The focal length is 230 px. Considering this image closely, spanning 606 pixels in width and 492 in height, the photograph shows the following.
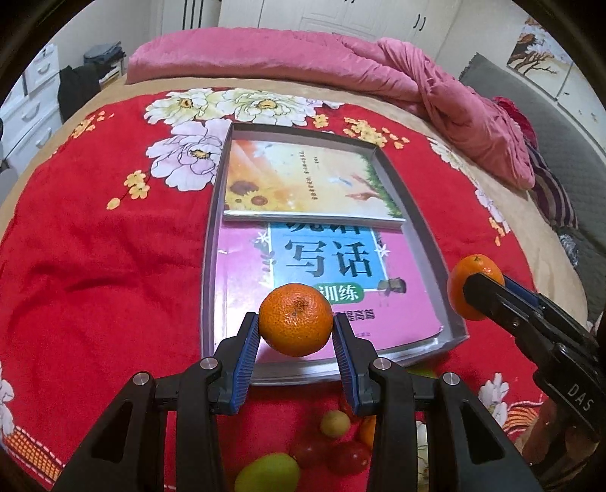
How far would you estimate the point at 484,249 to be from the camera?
0.936ft

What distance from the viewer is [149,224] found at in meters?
0.19

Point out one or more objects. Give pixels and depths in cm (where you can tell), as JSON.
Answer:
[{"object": "shallow grey box", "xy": [207, 265], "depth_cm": 16.4}, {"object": "red flowered cloth", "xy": [95, 246]}, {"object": "pink quilt", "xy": [341, 64], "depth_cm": 48.9}, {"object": "orange mandarin", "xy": [296, 320], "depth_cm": 10.6}]

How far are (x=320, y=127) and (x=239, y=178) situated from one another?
0.20 metres

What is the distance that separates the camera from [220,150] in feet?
0.90

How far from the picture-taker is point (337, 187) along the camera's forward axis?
266 mm

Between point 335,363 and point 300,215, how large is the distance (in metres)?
0.14

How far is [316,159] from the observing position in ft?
0.95

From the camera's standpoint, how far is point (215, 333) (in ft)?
0.53

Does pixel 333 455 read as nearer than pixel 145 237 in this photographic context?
Yes

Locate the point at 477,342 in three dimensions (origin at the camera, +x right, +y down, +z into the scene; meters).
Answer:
(0.210, 0.097, 0.202)

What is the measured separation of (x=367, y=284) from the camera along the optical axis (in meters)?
0.21

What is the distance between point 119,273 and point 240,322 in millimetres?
125

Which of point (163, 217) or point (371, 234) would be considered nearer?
point (163, 217)

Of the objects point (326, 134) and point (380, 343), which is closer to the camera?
point (380, 343)

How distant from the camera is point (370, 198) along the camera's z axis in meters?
0.27

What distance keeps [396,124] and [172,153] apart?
0.45 m

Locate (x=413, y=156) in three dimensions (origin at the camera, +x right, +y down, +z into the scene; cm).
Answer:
(21.0, -18.7, 36.1)
